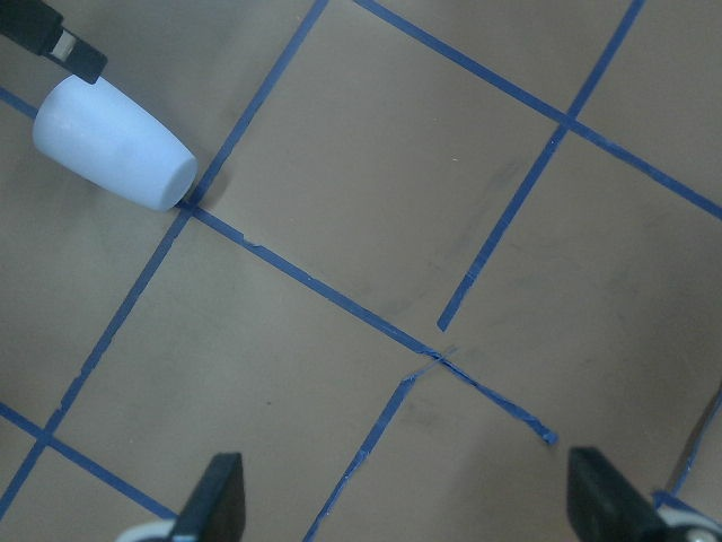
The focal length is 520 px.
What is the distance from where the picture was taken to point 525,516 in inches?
17.76

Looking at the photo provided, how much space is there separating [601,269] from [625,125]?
0.423 feet

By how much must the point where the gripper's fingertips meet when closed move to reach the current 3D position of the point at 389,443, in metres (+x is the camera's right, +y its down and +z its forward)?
(0.012, 0.090, 0.295)

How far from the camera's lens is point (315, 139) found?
465 millimetres

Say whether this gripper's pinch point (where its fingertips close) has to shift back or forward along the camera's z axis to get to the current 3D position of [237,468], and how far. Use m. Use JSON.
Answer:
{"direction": "back", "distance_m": 0.022}

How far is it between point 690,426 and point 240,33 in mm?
526

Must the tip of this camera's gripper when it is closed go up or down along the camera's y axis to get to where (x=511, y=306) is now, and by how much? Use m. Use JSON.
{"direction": "up", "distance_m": 0.028}

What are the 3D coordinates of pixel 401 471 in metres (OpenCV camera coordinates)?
(0.034, 0.172, 0.454)

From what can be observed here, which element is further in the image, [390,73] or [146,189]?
[390,73]

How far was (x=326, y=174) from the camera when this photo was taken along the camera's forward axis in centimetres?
46.4

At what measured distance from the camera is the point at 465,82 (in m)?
0.465

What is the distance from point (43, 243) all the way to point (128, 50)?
189mm

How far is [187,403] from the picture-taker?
45.9 centimetres

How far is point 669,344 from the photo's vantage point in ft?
1.491

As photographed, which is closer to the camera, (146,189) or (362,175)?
(146,189)

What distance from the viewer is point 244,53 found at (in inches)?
18.48

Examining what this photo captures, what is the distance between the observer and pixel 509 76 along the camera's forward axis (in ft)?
1.526

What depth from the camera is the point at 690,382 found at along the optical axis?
453 millimetres

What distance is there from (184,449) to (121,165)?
24.5 cm

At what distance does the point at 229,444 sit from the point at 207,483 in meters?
0.353

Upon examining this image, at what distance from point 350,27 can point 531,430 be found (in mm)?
390

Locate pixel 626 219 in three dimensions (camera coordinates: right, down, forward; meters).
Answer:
(0.232, -0.047, 0.459)

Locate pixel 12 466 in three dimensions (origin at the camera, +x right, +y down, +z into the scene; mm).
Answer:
(-308, 171, 459)

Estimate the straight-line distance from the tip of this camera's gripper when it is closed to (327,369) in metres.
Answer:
0.302

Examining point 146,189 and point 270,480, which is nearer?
point 146,189
